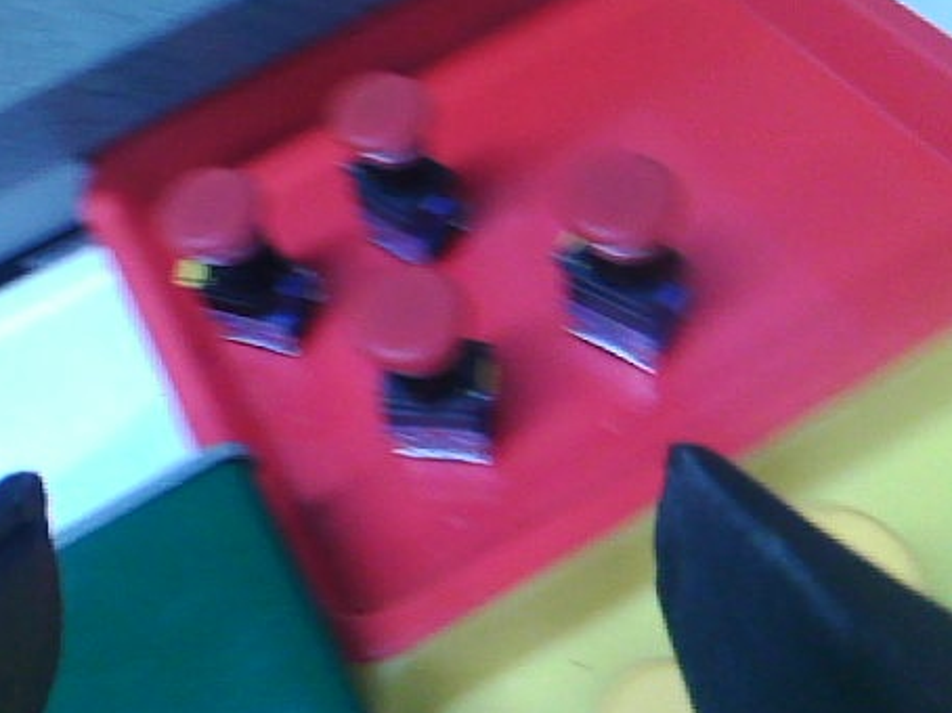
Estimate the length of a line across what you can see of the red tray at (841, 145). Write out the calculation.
True span ≈ 31.4 cm
Edges: (197, 434), (914, 15)
Span in the image = √((914 - 197)² + (434 - 15)²) = 830 px
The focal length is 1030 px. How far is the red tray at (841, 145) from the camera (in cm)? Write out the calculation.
Distance from the camera = focal length × true span / span in the image = 1030 × 31.4 / 830 = 39.0 cm
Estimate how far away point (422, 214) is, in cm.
39.8
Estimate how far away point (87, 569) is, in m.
0.300
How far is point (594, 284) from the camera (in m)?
0.352
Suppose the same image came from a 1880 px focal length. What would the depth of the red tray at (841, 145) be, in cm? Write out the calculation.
Distance from the camera = focal length × true span / span in the image = 1880 × 31.4 / 830 = 71.1 cm
